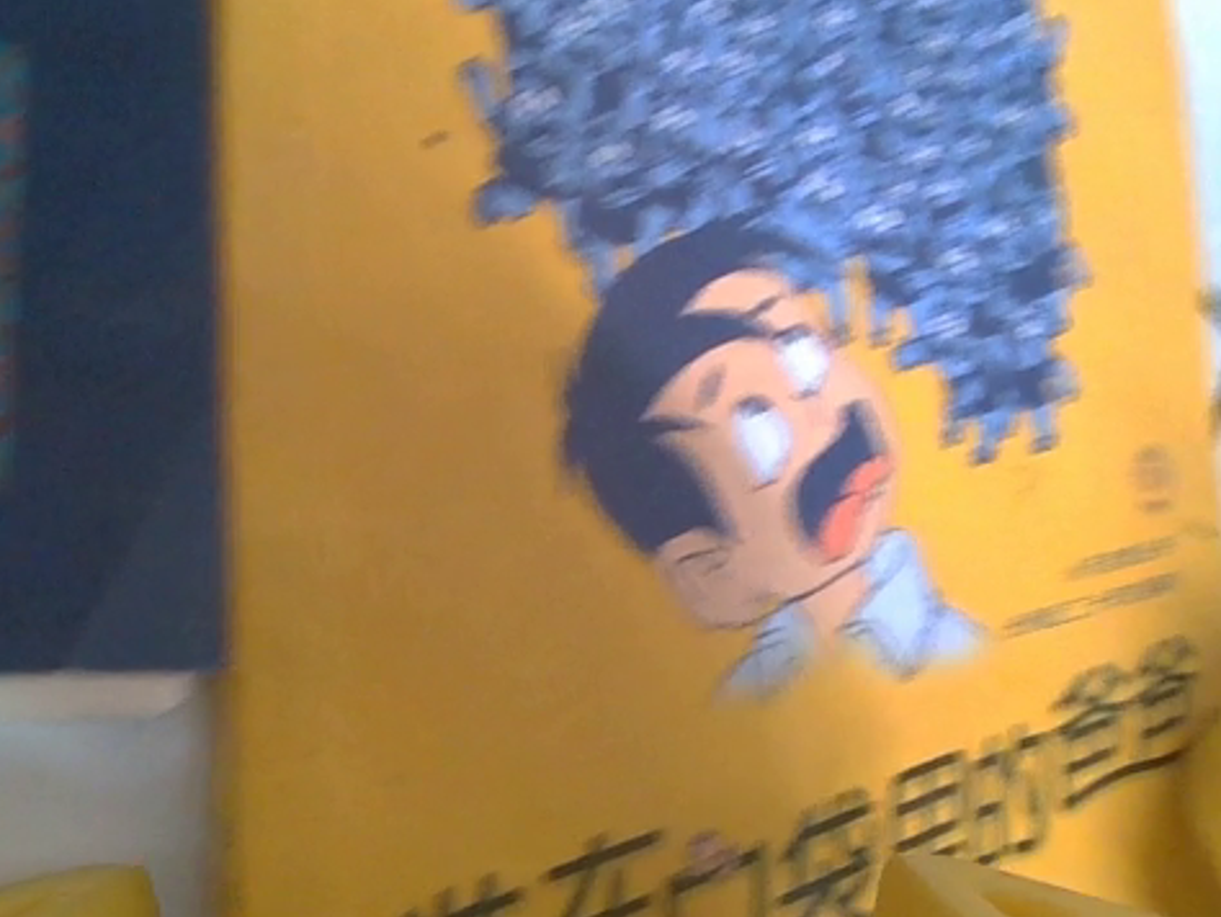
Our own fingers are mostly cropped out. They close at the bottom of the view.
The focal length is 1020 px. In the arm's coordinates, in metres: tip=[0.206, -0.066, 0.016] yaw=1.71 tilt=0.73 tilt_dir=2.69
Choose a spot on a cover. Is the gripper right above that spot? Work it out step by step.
Cover: at (531, 683)
Where the gripper would land: (508, 899)
Error right in the image: about 0.003 m
Error up in the image: about 0.021 m
Image right, in the arm's axes = (cos(yaw), sin(yaw)) = (cos(1.71), sin(1.71)) = (-0.139, 0.990)
Image up, in the arm's axes = (-sin(yaw), cos(yaw)) = (-0.990, -0.139)
Move = error right * image right + error up * image up = 0.003 * (-0.139, 0.990) + 0.021 * (-0.990, -0.139) = (-0.021, 0.000) m
Target = tip + move = (0.206, -0.066) + (-0.021, 0.000) = (0.185, -0.066) m
Length of the move = sqrt((-0.021)^2 + 0.000^2) = 0.021 m
Lined up (within 0.02 m)? 0.021 >= 0.02, so no
